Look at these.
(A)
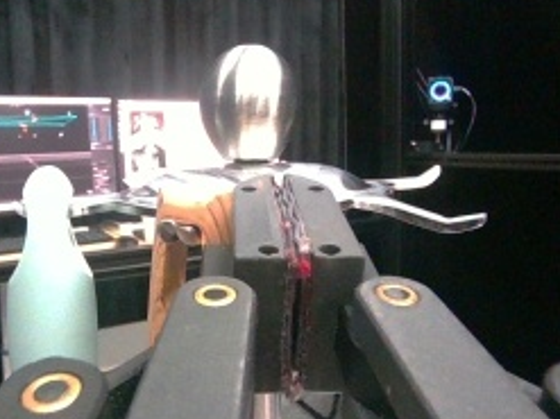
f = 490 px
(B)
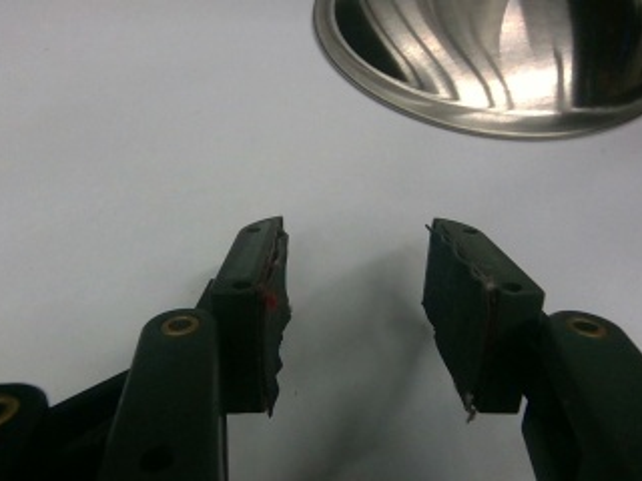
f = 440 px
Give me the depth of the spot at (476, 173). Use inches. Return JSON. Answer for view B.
{"answer_in": 5.5}
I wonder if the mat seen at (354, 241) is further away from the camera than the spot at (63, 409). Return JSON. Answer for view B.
{"answer": true}
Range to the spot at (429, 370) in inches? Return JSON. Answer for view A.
{"answer_in": 2.4}
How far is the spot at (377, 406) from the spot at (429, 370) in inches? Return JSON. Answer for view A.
{"answer_in": 0.7}
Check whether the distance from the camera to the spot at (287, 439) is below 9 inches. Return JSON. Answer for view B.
{"answer": true}
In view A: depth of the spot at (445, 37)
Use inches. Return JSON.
{"answer_in": 57.0}
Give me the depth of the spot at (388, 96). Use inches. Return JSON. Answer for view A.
{"answer_in": 60.5}
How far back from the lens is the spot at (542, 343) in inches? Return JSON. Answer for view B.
{"answer_in": 2.6}
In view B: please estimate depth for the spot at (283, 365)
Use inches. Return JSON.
{"answer_in": 4.3}
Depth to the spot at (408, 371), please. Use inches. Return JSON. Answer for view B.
{"answer_in": 4.2}
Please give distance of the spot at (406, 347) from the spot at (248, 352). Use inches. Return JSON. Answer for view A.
{"answer_in": 0.8}
